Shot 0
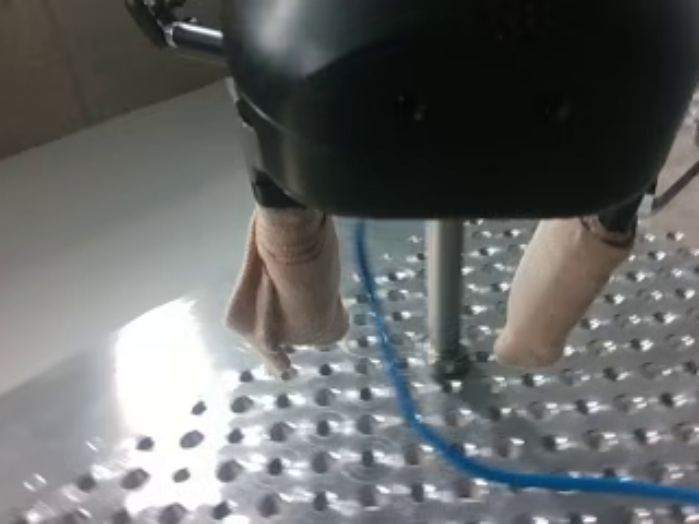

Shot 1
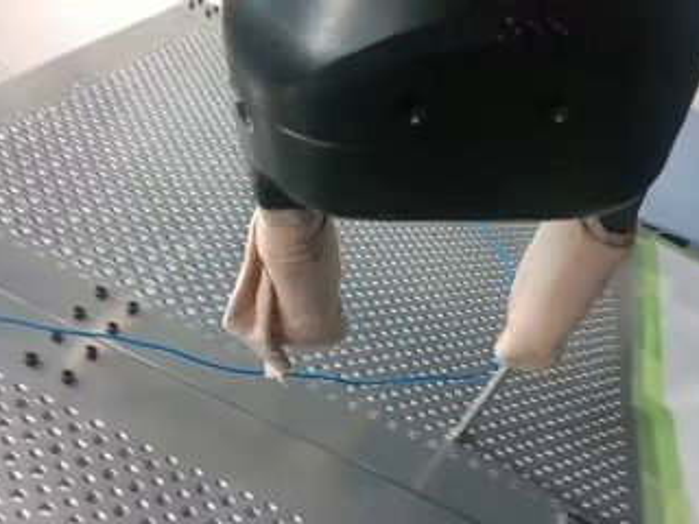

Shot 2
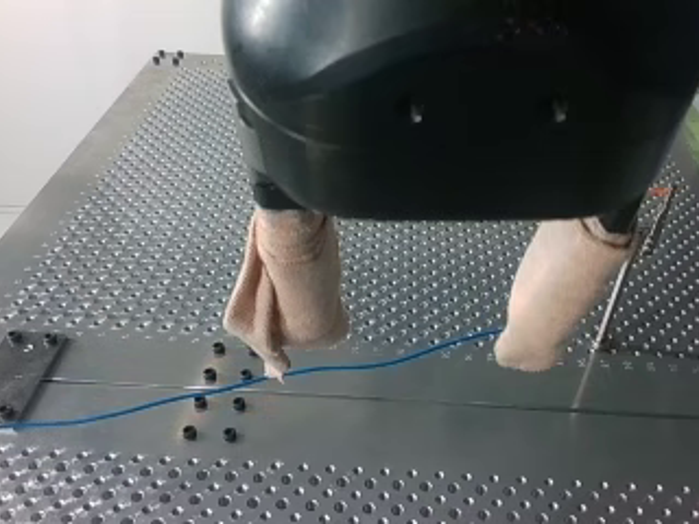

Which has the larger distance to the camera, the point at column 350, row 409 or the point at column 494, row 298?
point at column 494, row 298

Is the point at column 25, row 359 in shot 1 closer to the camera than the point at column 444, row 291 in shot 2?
yes

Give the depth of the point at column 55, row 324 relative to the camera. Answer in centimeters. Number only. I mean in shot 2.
60.3

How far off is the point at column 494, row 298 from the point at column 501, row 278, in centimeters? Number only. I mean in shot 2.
3.3

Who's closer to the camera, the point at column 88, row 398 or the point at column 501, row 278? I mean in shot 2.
point at column 88, row 398

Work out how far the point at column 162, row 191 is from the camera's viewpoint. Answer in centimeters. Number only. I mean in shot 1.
72.3

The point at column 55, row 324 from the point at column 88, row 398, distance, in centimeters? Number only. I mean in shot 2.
10.1

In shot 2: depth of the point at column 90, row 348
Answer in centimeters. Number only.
58.0

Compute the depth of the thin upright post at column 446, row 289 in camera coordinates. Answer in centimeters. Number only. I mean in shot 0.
21.4

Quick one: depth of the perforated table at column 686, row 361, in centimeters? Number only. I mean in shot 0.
22.6

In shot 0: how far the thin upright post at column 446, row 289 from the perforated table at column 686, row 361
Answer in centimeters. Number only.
9.1

